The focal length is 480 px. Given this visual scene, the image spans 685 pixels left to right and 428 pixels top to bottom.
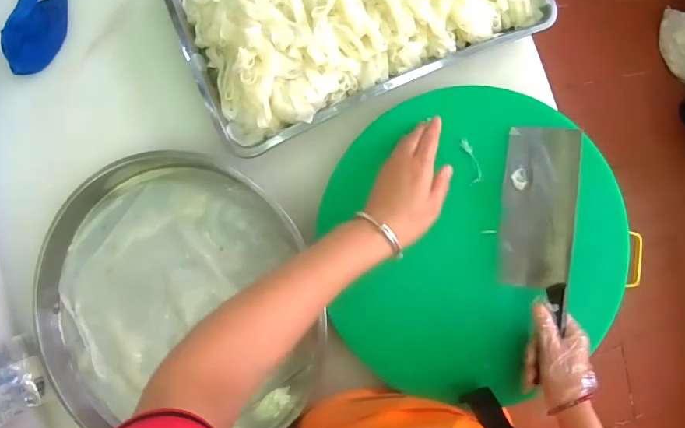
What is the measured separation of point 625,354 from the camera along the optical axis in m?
1.49

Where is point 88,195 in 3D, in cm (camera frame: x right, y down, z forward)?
(-36.9, -3.4, 62.1)

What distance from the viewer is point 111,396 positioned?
0.59 m

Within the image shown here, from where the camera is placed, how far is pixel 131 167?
62.7 cm

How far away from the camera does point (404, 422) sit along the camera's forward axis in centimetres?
41.5

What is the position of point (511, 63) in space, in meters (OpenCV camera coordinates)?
(0.235, -0.221, 0.635)

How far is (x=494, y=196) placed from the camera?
1.867 feet

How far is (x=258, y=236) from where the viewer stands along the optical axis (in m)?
0.62

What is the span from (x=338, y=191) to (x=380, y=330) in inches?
6.95

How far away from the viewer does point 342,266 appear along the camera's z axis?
44.8cm

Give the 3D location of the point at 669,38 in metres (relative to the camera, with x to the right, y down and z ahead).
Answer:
(1.138, -0.674, 1.346)

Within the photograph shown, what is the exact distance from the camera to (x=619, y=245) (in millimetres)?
552

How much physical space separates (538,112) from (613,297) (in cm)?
26.6

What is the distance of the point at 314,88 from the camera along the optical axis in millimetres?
589

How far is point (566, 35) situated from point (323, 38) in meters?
1.52

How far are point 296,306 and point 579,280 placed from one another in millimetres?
348
